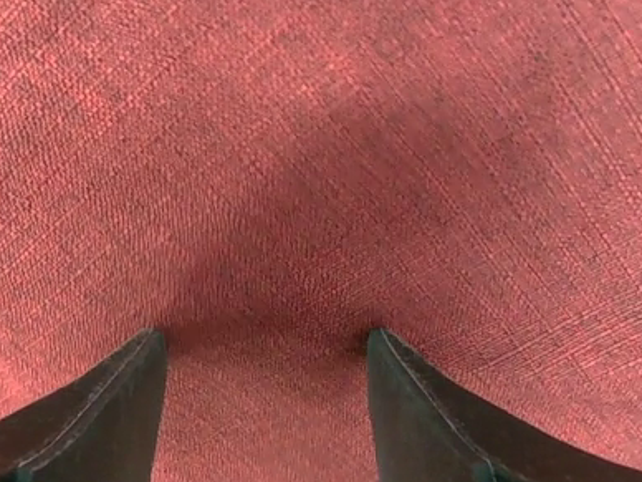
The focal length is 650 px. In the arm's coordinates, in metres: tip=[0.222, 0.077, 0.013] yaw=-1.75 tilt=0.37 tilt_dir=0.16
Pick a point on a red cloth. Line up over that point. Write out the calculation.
Red cloth: at (263, 110)
Where the gripper would land: (266, 338)
Offset right in the image ≈ 0.000 m
Offset up in the image ≈ 0.055 m
Image right, in the arm's axes = (cos(yaw), sin(yaw)) = (cos(-1.75), sin(-1.75)) = (-0.178, -0.984)
Image up, in the arm's axes = (-sin(yaw), cos(yaw)) = (0.984, -0.178)
Move = offset right × image right + offset up × image up = 0.000 × (-0.178, -0.984) + 0.055 × (0.984, -0.178) = (0.054, -0.010) m
Target = tip + move = (0.222, 0.077) + (0.054, -0.010) = (0.276, 0.067) m
Length of the move = √(0.054² + (-0.010)²) = 0.055 m
Lined up before moving (within 0.02 m)? 0.055 ≥ 0.02, so no
